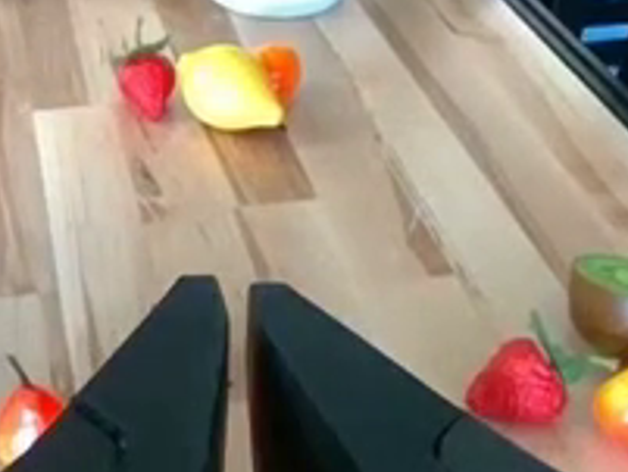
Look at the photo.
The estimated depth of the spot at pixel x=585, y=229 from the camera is 0.514 m.
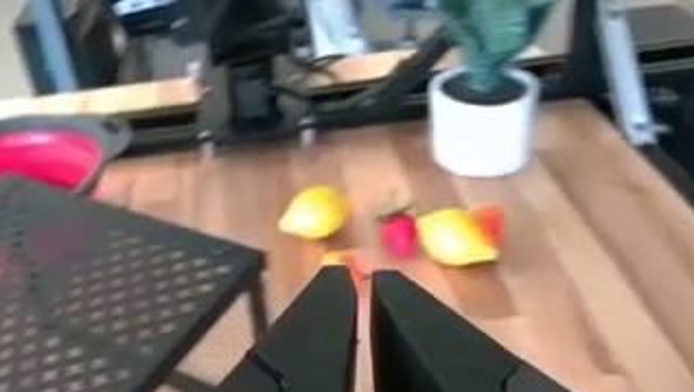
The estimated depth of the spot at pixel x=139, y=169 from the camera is 0.747 m.
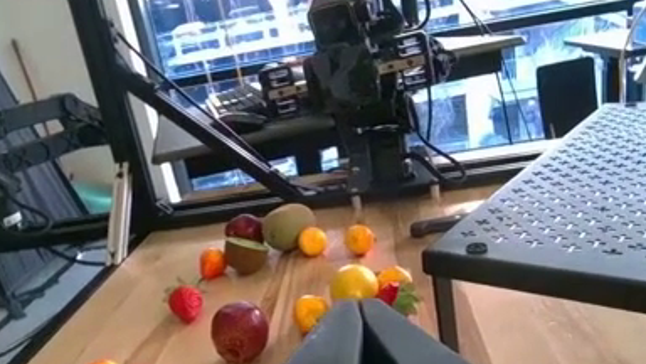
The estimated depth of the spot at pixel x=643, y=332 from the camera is 0.383 m.
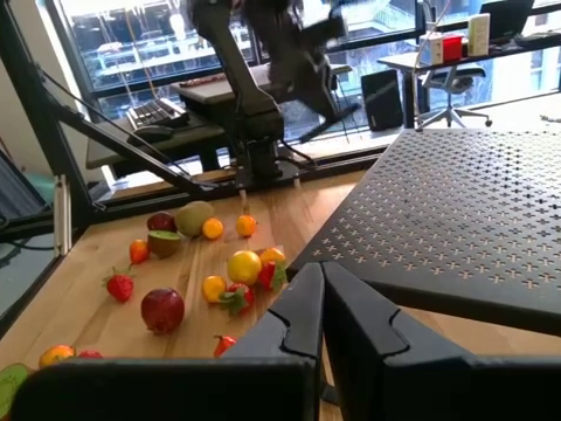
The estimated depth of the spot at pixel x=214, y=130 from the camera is 1.015 m.
